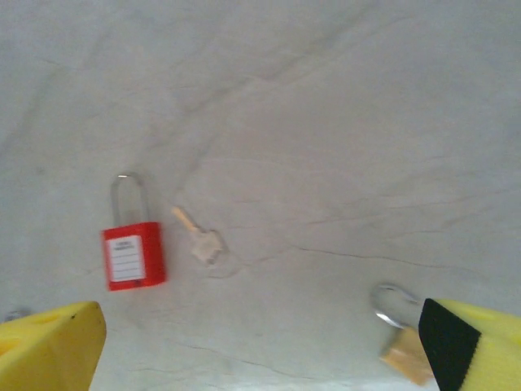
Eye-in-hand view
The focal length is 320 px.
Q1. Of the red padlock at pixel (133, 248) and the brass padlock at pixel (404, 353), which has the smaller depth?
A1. The brass padlock

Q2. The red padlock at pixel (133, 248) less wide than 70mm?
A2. Yep

